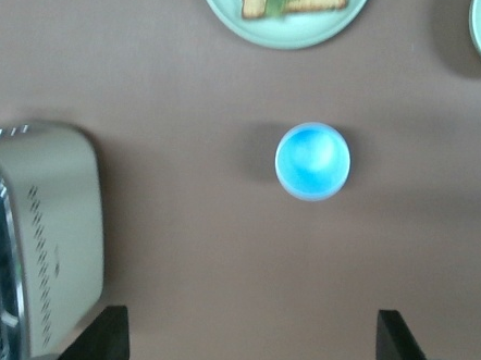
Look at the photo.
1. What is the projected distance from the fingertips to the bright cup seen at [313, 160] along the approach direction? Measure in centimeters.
roughly 35.1 cm
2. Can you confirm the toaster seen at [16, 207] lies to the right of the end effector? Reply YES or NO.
NO
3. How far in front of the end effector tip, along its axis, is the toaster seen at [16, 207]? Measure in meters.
roughly 0.212 m
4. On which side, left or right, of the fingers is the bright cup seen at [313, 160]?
right
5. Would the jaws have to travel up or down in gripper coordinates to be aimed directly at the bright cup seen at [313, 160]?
up
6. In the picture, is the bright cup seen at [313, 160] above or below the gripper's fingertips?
above
